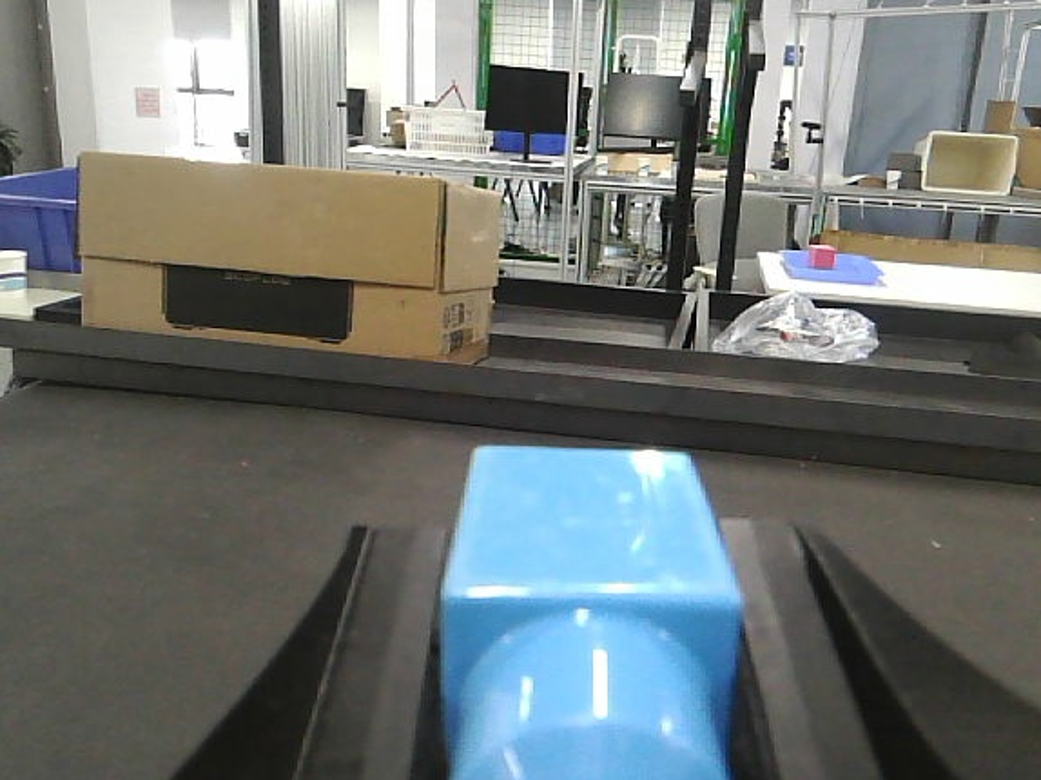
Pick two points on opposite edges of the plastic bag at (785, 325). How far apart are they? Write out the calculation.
Physical span ~ 24.5 cm
Endpoints: (735, 320), (874, 334)
Apparent span = sqrt((874 - 735)**2 + (334 - 320)**2) = 140 px
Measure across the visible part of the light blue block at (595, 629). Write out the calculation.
Physical span ~ 2.8 cm
Endpoints: (443, 629), (739, 629)
Apparent span = 739 - 443 = 296 px
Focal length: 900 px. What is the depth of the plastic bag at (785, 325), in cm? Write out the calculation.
Distance = focal length * physical span / apparent span = 900 * 24.5 / 140 = 157.5 cm
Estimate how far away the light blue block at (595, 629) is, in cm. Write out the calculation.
Distance = focal length * physical span / apparent span = 900 * 2.8 / 296 = 8.5 cm
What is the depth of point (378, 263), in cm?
103.6
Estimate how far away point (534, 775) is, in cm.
7.2
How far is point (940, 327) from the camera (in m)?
1.807
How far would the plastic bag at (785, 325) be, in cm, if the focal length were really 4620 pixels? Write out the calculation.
Distance = focal length * physical span / apparent span = 4620 * 24.5 / 140 = 808.5 cm
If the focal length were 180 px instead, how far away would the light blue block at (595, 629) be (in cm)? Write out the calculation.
Distance = focal length * physical span / apparent span = 180 * 2.8 / 296 = 1.7 cm
